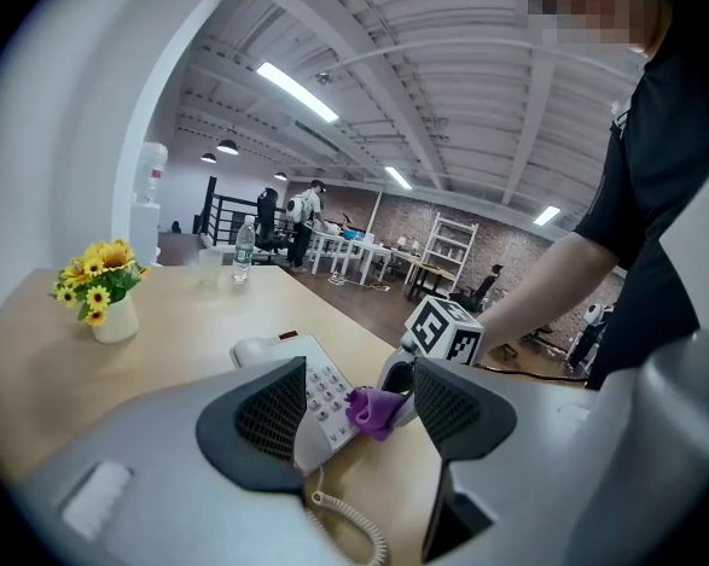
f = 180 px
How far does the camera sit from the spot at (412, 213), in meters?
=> 4.75 m
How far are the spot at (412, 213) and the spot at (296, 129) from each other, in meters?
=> 3.59 m
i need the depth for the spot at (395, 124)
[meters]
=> 2.43 m
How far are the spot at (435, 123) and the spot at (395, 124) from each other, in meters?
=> 0.68 m
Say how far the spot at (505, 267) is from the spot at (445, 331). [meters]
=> 5.01 m
